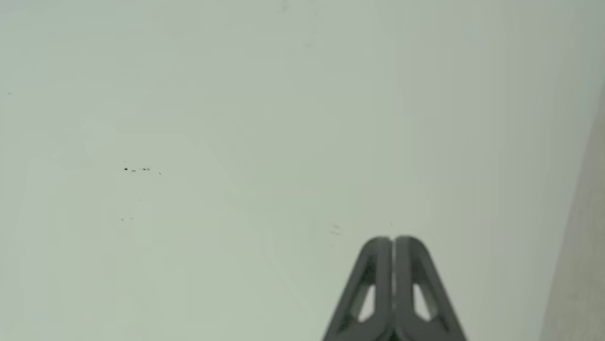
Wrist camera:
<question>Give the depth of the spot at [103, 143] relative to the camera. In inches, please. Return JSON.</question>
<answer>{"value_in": 28}</answer>
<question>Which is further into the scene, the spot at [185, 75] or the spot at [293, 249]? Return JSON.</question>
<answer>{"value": "spot at [293, 249]"}</answer>
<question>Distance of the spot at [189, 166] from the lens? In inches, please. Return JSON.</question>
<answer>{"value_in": 28}</answer>
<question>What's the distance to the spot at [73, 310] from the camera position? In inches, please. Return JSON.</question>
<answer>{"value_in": 33}</answer>
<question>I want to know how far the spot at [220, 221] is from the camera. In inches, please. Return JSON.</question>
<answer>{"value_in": 29}</answer>
